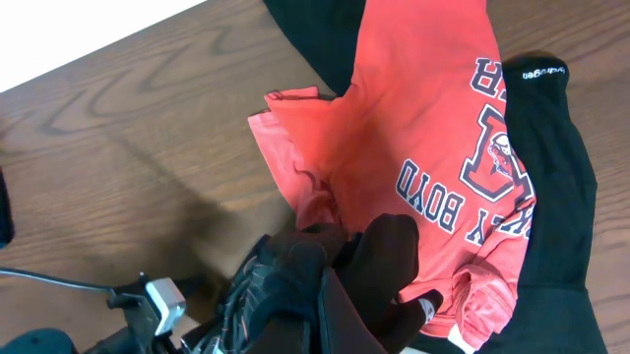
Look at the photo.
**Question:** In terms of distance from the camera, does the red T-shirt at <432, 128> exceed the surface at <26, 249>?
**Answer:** Nope

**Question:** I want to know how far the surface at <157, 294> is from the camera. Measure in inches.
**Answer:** Around 12.6 in

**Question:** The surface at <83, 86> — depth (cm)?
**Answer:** Around 54.2 cm

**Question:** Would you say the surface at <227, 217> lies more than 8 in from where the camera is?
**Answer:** Yep

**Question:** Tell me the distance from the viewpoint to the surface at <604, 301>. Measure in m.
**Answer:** Around 0.358 m

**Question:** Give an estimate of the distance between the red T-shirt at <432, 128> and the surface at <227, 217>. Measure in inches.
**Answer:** Around 11.9 in

